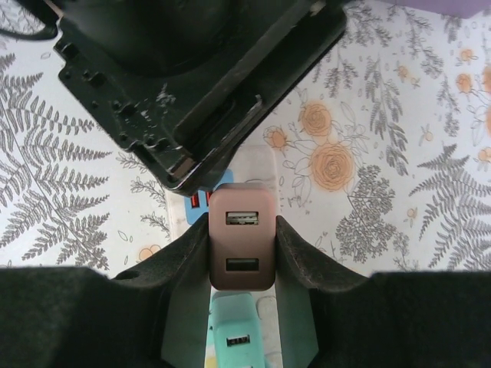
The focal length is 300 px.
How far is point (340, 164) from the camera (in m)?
0.26
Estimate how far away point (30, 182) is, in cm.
20.3
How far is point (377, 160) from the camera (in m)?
0.27
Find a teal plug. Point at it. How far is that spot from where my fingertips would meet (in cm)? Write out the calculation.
Where the fingertips would meet: pixel (243, 221), depth ~ 14.9 cm
Teal plug: pixel (238, 335), depth ~ 16.1 cm
Ahead = object depth - fingertip depth = 16.1 - 14.9 = 1.2 cm
Right of the fingertips ~ -0.3 cm
Down from the fingertips ~ 6.3 cm
Distance = sqrt(ahead**2 + right**2 + down**2) = sqrt(1.2**2 + (-0.3)**2 + 6.3**2) = 6.4 cm
